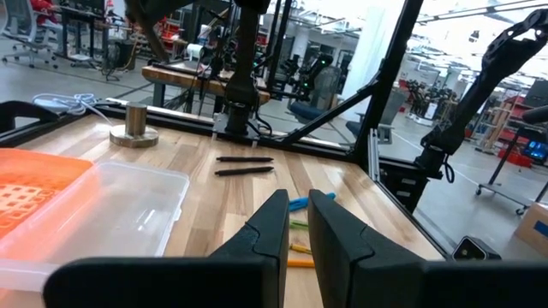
vertical gripper-frame offset to the yellow marker at (295,247)? No need to be exact. Answer in a sentence. Shift 8 in down to line up.
What's the straight-line gap from fingertip to the blue pen? No need to be exact. Answer in a sentence. Distance is 15 in.
How far in front of the end effector tip, along its axis, is the yellow marker at (295,247)? No need to be exact. Tell me briefly. Approx. 9 in.
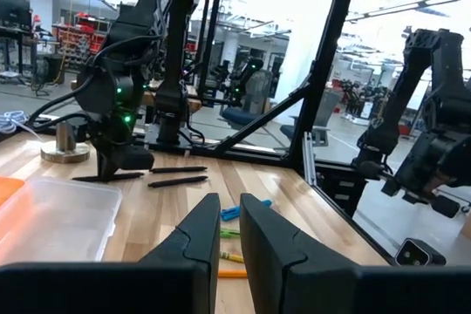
vertical gripper-frame offset to the yellow marker at (228,256)? No need to be exact. Answer in a sentence. Shift 8 in down to line up.
What's the straight-line gap from fingertip to the blue pen? No need to be exact. Answer in a sentence. Distance is 15 in.
How far in front of the end effector tip, along its axis, is the yellow marker at (228,256)? No need to be exact. Tell me briefly. Approx. 9 in.
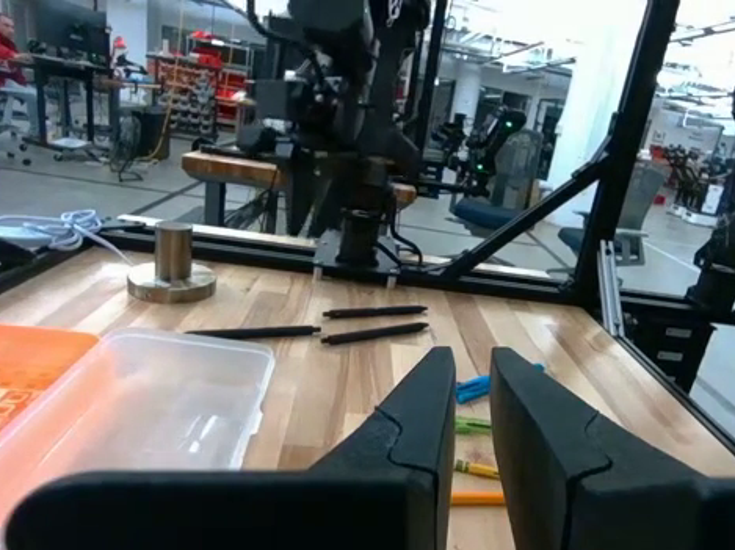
vertical gripper-frame offset to the yellow marker at (475,469)? No need to be exact. Answer in a sentence. Shift 8 in down to line up.
How far in front of the end effector tip, along its axis, is the yellow marker at (475,469)? No need to be exact. Tell me briefly. Approx. 9 in.
